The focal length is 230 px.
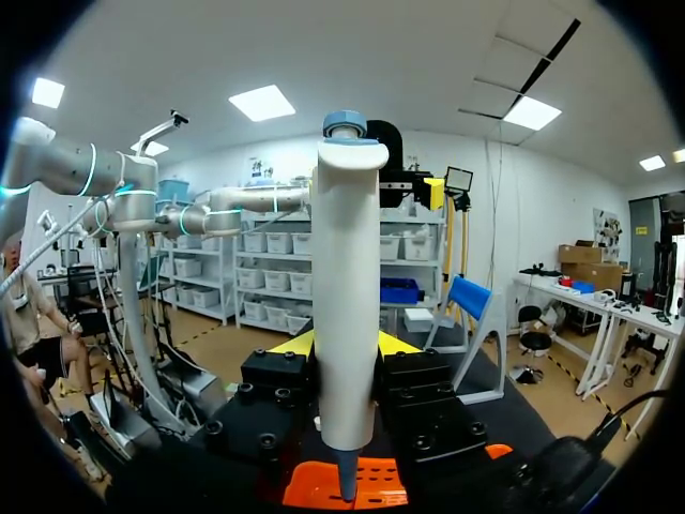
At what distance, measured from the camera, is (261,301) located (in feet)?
8.800

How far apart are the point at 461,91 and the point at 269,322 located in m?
3.274

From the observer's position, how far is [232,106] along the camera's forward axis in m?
1.983

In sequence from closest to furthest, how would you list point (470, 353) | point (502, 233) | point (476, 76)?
point (470, 353) < point (476, 76) < point (502, 233)

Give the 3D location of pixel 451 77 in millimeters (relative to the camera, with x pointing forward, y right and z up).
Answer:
(1436, 941, 1558)

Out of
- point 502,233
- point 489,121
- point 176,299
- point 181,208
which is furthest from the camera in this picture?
point 176,299

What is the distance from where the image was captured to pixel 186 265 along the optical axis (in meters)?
2.694

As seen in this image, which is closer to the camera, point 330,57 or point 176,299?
point 330,57

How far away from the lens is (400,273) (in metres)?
2.687

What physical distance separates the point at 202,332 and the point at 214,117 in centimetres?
266.4

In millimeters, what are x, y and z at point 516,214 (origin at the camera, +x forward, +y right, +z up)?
(2411, 2300, 479)

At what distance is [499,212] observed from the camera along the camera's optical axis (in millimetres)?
2457

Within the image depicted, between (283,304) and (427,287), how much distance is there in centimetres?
177.4

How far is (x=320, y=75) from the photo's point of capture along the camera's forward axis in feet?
5.323

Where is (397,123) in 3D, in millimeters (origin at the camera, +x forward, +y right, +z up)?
(2499, 641, 1602)

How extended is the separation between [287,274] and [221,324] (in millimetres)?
1222

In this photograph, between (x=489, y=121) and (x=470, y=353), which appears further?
(x=489, y=121)

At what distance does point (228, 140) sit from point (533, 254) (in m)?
4.825

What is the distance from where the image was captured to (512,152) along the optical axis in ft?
7.821

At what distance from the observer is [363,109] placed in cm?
223.4

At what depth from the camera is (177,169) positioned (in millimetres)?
3312

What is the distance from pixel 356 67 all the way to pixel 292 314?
8.404ft

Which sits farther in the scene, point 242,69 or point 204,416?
point 242,69
